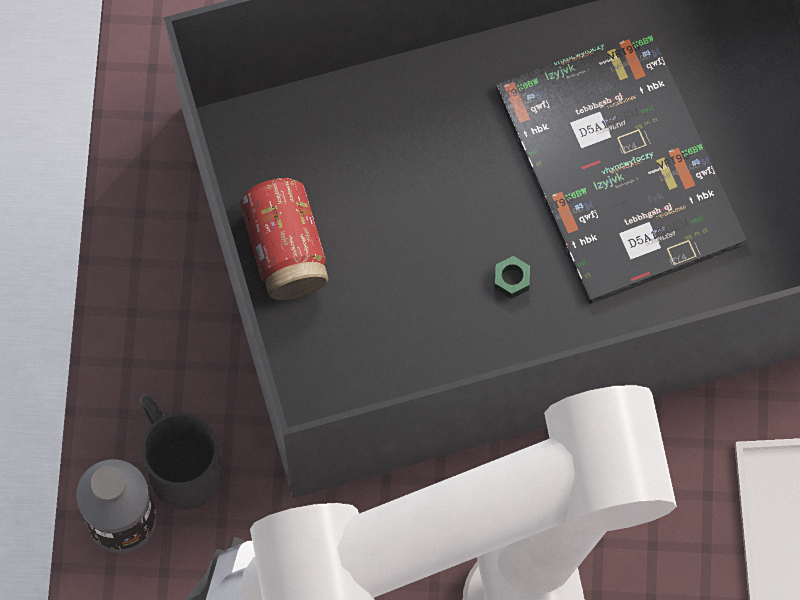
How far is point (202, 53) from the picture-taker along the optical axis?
278.5 centimetres

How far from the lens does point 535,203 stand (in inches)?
113.15

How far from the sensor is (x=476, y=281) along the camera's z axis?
2.850 m

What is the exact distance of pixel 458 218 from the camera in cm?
287.0

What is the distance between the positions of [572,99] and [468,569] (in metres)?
0.464

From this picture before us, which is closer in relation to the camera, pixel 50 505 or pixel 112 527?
pixel 112 527

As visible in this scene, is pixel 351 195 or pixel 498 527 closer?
pixel 498 527

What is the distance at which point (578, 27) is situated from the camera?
9.608ft

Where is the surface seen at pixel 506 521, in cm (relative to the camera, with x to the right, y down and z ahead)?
(7.9, 16.5, 226.7)

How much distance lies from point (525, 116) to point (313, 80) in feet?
0.679

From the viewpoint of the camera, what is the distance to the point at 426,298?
2845 mm

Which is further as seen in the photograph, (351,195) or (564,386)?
(351,195)

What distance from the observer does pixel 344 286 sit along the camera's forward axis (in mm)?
2849

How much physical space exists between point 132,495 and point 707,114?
67.2 cm

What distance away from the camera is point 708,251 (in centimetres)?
284.3

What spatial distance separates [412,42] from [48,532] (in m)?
0.933

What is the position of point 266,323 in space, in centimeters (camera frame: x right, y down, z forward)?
(-12.5, 2.2, 283.8)
